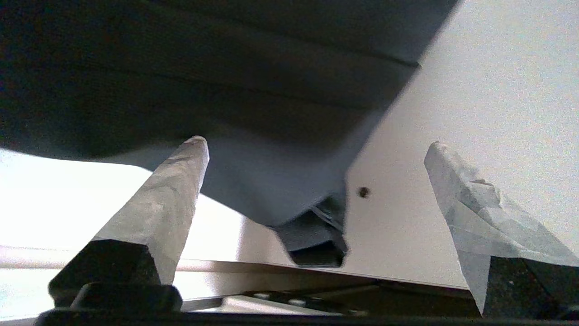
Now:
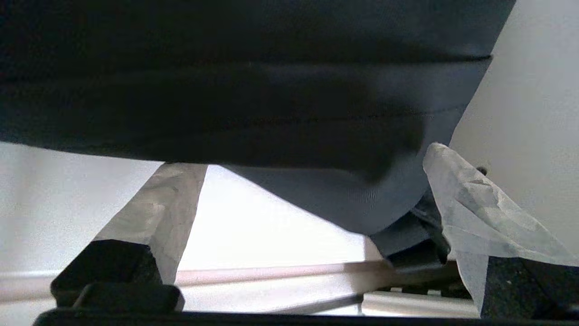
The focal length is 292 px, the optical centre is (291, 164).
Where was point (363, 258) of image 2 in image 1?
[235, 257]
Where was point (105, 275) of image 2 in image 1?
on the gripper
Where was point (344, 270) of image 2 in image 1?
[210, 269]
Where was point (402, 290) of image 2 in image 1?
[267, 297]
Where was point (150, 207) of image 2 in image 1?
on the gripper
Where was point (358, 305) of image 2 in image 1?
[220, 308]
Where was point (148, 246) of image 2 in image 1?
on the gripper
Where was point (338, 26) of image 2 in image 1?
out of view
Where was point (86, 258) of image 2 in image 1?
on the gripper
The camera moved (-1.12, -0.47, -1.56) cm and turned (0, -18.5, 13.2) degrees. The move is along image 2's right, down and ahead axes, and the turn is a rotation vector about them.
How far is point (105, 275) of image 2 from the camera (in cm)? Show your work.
In image 1: it moves with the camera, so can't triangulate
Estimated depth ≈ 6.4 cm
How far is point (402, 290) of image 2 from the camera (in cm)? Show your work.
In image 1: (267, 297)
Lens distortion: small
With the camera's turn undone = (267, 297) rotated by (0, 18.5, -13.2) degrees = (395, 294)
Disparity in x = 395 - 402 = -7 px, too small to triangulate
Estimated depth ≈ 23.8 cm
